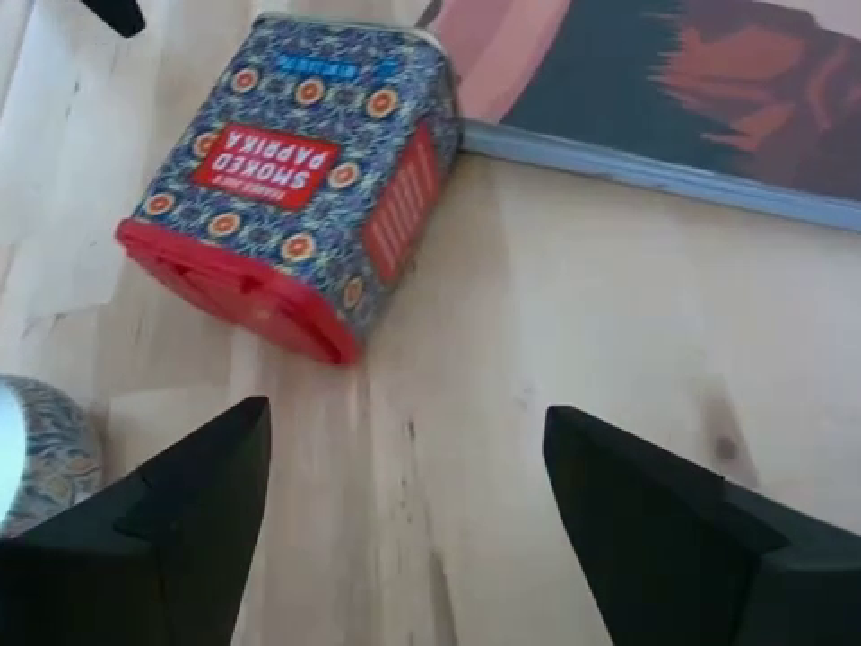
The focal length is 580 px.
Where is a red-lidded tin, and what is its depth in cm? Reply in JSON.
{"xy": [273, 226], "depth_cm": 14.1}
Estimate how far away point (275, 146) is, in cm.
15.2
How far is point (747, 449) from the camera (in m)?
0.13
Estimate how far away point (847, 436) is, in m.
0.13
